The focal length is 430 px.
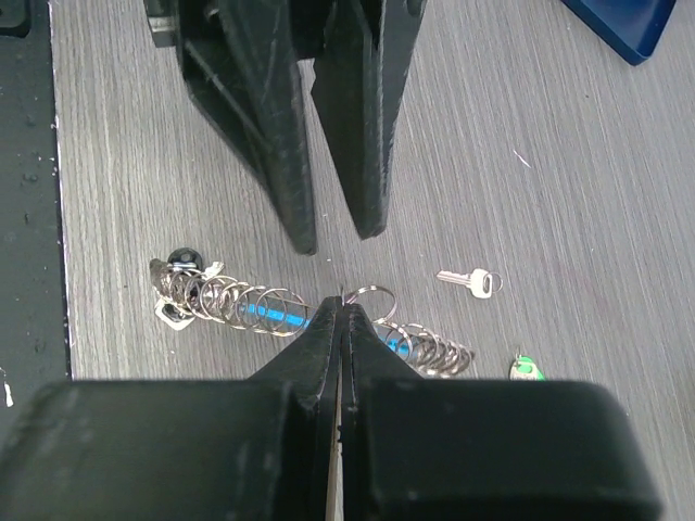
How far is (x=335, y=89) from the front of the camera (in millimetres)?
149

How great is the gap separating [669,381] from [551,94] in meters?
0.301

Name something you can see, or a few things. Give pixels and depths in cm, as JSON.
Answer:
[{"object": "black-headed key", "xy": [182, 259], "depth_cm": 28.2}]

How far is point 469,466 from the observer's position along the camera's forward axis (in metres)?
0.030

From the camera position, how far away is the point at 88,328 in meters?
0.260

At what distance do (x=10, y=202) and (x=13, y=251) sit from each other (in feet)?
0.101

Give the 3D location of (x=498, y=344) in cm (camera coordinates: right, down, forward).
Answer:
(12.4, 7.0, 35.1)

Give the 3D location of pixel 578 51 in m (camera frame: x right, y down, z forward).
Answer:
(0.241, -0.219, 0.442)

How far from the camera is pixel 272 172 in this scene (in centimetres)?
13.7

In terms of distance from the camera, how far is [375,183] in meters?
0.146

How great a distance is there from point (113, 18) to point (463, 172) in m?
0.291

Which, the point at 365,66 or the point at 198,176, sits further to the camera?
the point at 198,176

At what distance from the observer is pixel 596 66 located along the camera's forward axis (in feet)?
1.467

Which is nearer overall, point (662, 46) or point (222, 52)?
point (222, 52)

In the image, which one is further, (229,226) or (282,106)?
(229,226)

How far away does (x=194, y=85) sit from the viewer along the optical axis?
0.497ft

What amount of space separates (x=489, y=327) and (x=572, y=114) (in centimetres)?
24.1

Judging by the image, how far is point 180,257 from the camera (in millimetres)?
282
